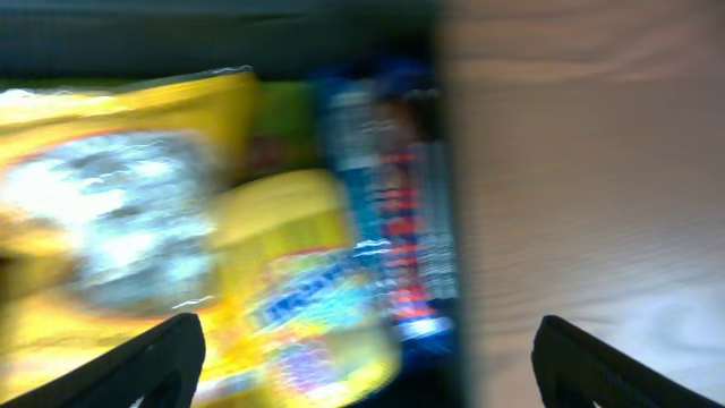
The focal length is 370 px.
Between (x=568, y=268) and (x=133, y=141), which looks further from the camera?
(x=568, y=268)

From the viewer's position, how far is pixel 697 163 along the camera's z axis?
0.960 feet

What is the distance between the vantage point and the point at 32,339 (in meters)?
0.13

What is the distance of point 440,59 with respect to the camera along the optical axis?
0.768 ft

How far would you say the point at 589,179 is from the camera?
26.5cm

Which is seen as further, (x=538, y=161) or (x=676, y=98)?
(x=676, y=98)

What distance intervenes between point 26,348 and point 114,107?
0.303 feet

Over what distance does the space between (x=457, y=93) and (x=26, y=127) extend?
213 mm

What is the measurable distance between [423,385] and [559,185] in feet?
0.54

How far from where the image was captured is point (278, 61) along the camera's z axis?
0.642ft

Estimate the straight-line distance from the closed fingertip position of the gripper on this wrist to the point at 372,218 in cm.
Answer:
8.5

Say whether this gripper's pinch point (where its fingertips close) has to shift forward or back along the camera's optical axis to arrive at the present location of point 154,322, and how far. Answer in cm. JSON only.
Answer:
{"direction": "forward", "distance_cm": 4.5}

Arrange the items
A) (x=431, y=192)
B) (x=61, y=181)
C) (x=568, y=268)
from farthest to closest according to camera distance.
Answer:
(x=568, y=268), (x=431, y=192), (x=61, y=181)

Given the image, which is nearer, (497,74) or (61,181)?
(61,181)

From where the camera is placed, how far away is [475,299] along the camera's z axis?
0.24 meters

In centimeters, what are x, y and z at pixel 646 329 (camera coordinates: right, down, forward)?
(21.6, 9.6, 28.0)

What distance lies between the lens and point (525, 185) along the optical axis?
0.25 meters

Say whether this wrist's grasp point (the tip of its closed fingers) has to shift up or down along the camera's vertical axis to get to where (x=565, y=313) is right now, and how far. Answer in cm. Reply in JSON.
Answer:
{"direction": "down", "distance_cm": 4.4}

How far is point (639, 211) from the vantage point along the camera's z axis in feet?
0.91

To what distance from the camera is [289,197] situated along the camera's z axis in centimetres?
14.8

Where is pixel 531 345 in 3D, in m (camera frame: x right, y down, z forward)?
(0.115, 0.098, 0.254)

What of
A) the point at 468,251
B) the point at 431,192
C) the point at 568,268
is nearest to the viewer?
the point at 431,192

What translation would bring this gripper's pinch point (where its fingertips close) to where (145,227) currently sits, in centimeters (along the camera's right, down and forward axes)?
(-8.3, -2.5, 4.4)

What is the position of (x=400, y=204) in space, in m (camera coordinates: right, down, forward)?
(0.017, 0.000, 0.181)

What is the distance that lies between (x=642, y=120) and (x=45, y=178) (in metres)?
0.36

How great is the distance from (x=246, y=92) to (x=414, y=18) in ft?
0.40
